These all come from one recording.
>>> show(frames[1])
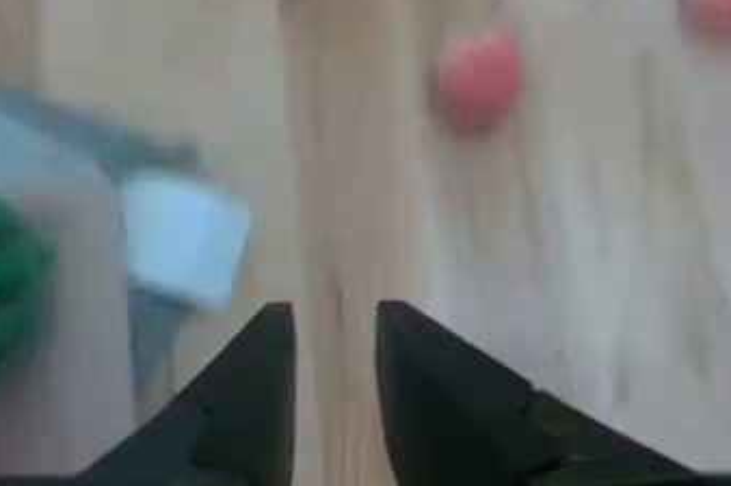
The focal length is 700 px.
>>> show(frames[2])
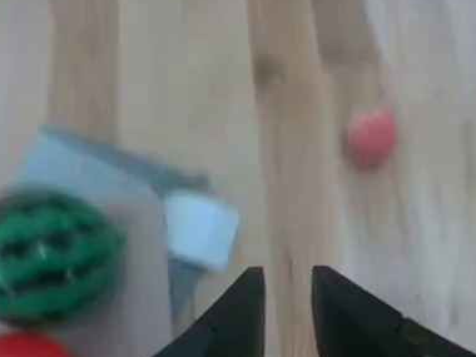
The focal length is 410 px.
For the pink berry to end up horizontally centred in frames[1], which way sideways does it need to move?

left

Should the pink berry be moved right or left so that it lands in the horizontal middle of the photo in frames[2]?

left

